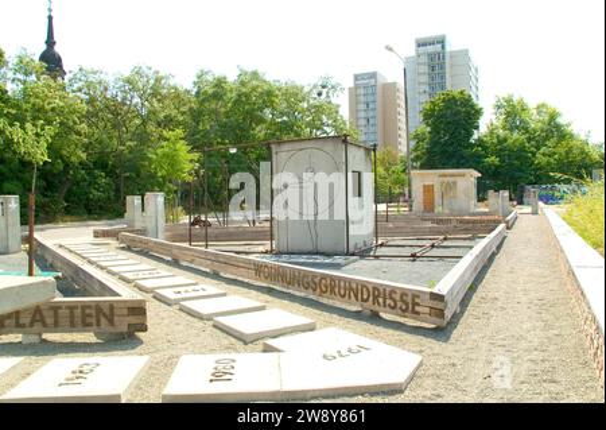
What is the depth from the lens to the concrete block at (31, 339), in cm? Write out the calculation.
Edge pixels: (21, 339), (42, 338)
Real size across the view ≈ 24.2 cm
Size in pixels = √((42 − 21)² + (339 − 338)²) = 21 px
Focal length ≈ 530 px
Distance = focal length × real size ÷ size in pixels = 530 × 24.2 ÷ 21 = 610.8 cm
